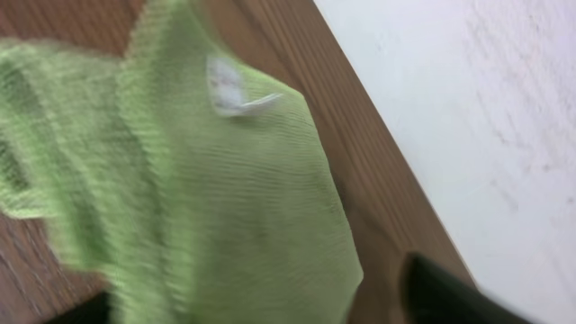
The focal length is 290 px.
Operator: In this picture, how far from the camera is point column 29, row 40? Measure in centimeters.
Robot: 13.6 cm.
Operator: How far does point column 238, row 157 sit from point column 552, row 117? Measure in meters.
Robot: 0.219 m.
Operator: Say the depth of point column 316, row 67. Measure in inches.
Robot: 9.3 in.
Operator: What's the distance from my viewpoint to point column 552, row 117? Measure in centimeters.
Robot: 20.3 cm.
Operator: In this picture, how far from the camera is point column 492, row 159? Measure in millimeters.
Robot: 232 mm.
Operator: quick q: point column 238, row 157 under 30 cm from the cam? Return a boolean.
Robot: True
